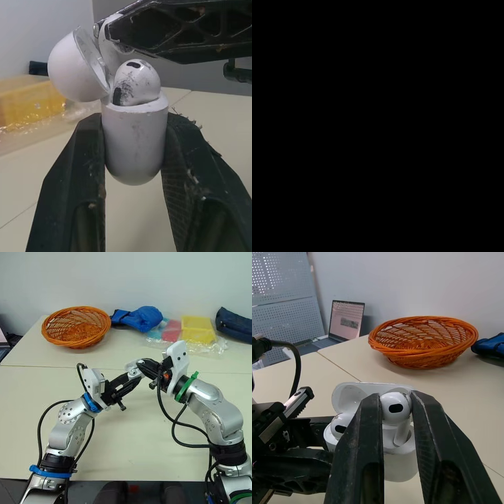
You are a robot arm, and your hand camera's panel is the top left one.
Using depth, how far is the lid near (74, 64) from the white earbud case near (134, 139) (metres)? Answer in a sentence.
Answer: A straight line from the lid near (74, 64) to the white earbud case near (134, 139) would be 0.027 m long.
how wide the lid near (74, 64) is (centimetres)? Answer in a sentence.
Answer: A grasp on the lid near (74, 64) requires a jaw opening of about 1.7 cm.
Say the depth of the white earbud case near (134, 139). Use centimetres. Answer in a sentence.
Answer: The white earbud case near (134, 139) appears at a camera distance of 7.4 cm.
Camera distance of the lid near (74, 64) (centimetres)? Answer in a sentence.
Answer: Relative to the camera, the lid near (74, 64) sits at a depth of 7.3 cm.
